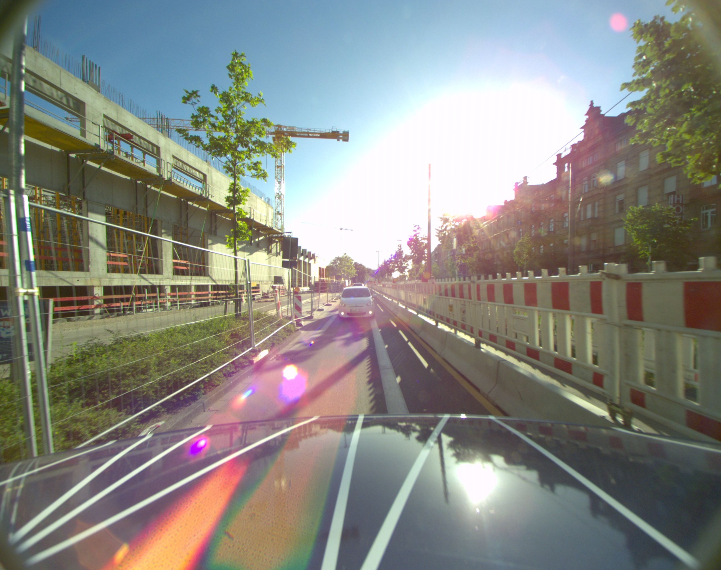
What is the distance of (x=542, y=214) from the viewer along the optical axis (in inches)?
1598

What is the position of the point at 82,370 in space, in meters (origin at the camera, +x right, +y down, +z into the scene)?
(-4.12, 1.21, 3.74)

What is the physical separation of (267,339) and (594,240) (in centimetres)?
4227

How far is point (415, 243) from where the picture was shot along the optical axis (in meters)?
22.4

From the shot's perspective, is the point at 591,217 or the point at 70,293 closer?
the point at 70,293

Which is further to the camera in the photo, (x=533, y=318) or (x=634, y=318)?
(x=533, y=318)

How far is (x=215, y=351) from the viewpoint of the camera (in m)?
4.85

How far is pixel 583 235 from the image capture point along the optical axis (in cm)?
3383

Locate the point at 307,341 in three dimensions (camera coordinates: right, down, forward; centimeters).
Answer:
(-171, 166, 789)

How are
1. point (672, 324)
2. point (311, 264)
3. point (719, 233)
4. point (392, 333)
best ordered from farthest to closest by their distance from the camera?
1. point (311, 264)
2. point (719, 233)
3. point (392, 333)
4. point (672, 324)

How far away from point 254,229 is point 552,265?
3671 cm

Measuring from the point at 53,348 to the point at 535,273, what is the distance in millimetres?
51593

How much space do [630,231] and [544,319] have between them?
16.3 meters

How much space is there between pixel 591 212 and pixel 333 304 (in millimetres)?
35591

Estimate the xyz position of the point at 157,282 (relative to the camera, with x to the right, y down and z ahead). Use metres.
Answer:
(-12.95, -0.36, 16.02)

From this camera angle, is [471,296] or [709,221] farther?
[709,221]

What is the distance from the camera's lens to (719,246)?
20.4 meters

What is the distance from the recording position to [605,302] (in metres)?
13.2

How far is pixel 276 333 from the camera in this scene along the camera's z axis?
718 cm

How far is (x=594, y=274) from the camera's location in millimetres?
34747

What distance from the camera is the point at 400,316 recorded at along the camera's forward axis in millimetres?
11241

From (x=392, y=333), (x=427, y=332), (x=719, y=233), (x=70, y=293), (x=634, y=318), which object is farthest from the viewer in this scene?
(x=719, y=233)

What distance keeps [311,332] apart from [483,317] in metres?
6.82
